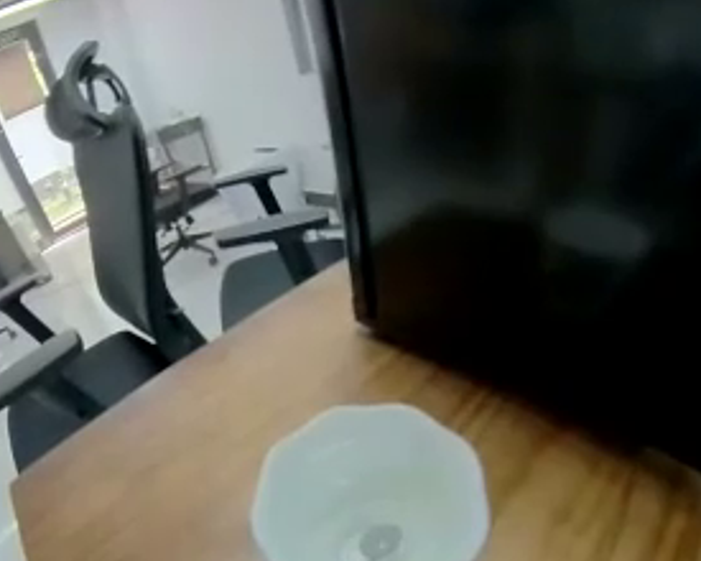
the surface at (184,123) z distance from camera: 358 centimetres
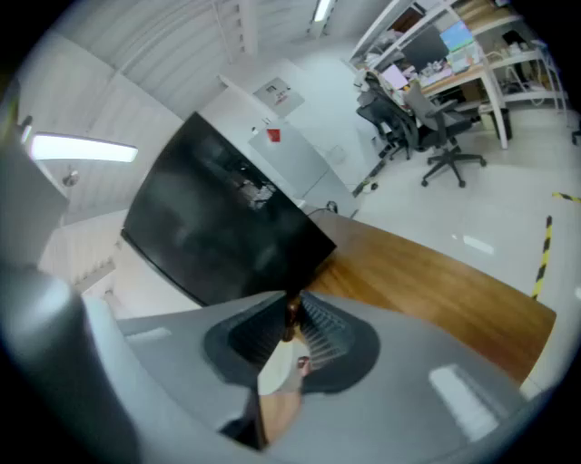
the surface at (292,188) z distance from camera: 143 centimetres
